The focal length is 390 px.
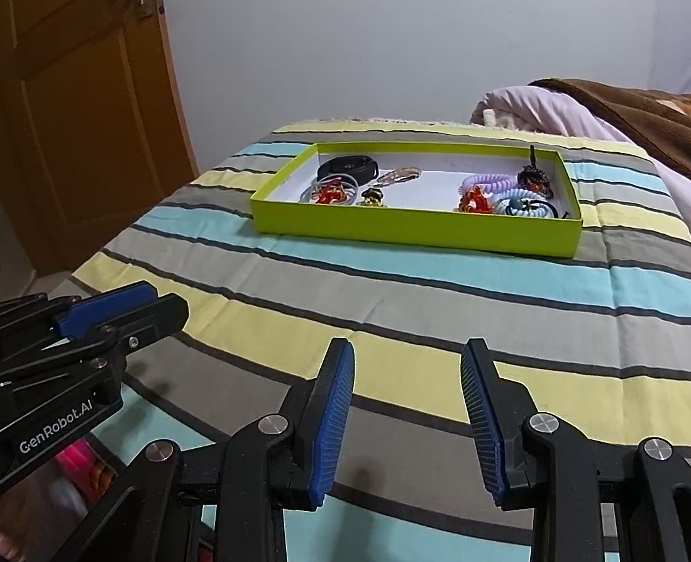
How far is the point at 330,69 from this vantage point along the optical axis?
1.250m

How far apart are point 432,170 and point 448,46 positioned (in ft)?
3.680

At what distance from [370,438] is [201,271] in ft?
0.692

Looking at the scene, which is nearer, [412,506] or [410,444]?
[412,506]

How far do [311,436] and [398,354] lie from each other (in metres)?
0.146

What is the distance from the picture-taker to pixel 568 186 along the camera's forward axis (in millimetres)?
289

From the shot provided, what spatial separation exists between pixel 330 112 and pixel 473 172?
1107 millimetres

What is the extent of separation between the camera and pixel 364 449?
17.7 cm

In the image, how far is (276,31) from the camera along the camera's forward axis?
114.8cm

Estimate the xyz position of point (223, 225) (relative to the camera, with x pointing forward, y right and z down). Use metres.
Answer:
(0.376, -0.125, -0.054)

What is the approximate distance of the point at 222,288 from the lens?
11.66 inches

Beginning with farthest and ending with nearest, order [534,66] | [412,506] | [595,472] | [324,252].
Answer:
1. [534,66]
2. [324,252]
3. [412,506]
4. [595,472]

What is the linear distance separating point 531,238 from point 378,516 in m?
0.215

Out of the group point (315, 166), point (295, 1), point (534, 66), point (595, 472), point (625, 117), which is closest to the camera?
point (595, 472)

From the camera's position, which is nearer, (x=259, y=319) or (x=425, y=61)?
(x=259, y=319)

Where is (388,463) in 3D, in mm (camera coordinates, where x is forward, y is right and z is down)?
(168, 18, 87)

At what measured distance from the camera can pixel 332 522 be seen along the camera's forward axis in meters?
0.148

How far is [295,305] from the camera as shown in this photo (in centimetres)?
27.0

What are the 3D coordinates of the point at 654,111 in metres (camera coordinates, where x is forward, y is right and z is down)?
(0.532, 0.605, -0.334)

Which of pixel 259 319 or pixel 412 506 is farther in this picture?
pixel 259 319

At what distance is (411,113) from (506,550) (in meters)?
1.466

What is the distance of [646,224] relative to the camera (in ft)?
0.872

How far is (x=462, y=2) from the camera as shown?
109.2 centimetres
